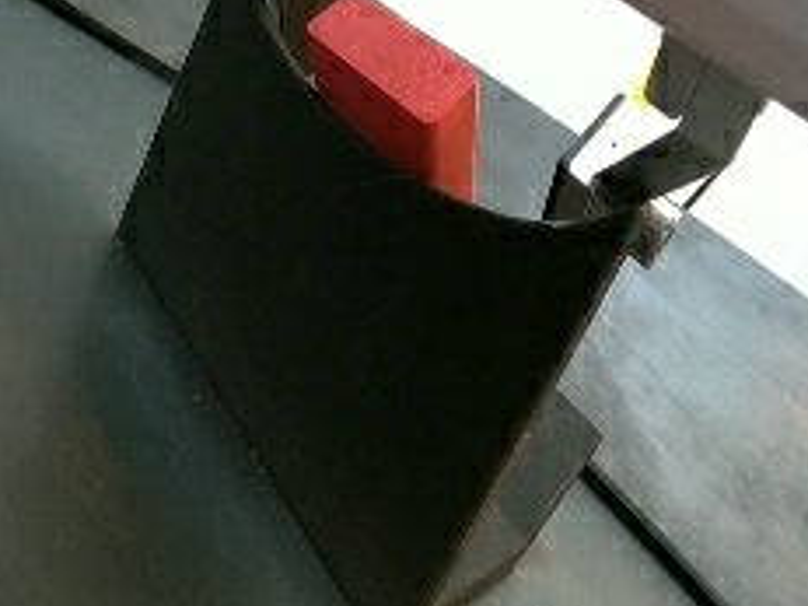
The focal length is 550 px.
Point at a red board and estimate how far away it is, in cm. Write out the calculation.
Location: (404, 89)
Opposite edges: (309, 26), (474, 144)
Size in pixels = sqrt((474 - 309)^2 + (144 - 26)^2) = 203 px
Real size ≈ 4.4 cm
Distance from the camera = focal length * real size / size in pixels = 550 * 4.4 / 203 = 11.9 cm
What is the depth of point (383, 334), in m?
0.109
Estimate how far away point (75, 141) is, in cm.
19.0
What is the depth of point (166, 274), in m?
0.147
